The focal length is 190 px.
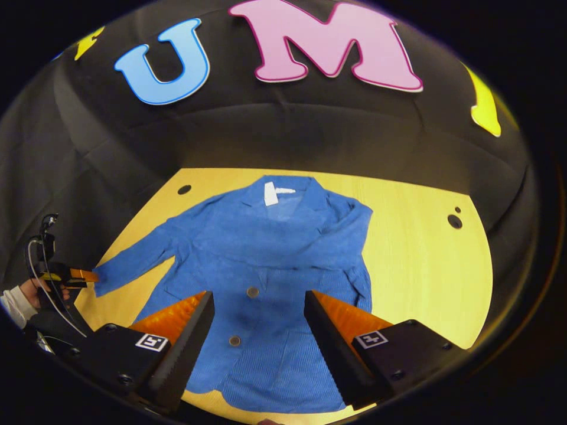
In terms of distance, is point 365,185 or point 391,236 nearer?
point 391,236

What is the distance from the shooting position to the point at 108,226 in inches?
23.05

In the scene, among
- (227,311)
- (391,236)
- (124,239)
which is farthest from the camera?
(124,239)

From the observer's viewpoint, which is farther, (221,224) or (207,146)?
(207,146)

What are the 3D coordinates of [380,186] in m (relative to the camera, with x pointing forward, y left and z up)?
(0.491, -0.281, 0.085)

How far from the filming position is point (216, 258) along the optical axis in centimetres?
36.5

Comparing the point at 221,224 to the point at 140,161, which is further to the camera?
the point at 140,161

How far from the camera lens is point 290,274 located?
0.329 metres

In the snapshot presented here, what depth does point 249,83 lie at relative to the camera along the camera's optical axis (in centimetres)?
33.6

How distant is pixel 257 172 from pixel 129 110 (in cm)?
54.1

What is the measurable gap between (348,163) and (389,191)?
148mm

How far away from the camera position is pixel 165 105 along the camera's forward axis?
1.292ft

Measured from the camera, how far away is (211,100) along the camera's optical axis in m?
0.389

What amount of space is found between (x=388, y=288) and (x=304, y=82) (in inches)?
19.33

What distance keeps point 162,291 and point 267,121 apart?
1.719ft

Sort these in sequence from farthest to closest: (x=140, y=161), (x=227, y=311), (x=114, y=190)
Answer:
(x=140, y=161) > (x=114, y=190) > (x=227, y=311)

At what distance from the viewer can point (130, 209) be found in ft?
2.131

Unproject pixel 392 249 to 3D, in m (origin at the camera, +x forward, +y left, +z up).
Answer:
(0.345, -0.233, -0.086)

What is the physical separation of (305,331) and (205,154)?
64.9 cm

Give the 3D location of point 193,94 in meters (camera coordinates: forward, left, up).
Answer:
(0.369, 0.222, 0.364)

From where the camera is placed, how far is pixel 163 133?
1.661ft

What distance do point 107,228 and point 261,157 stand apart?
31.00 inches

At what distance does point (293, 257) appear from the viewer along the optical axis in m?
0.348
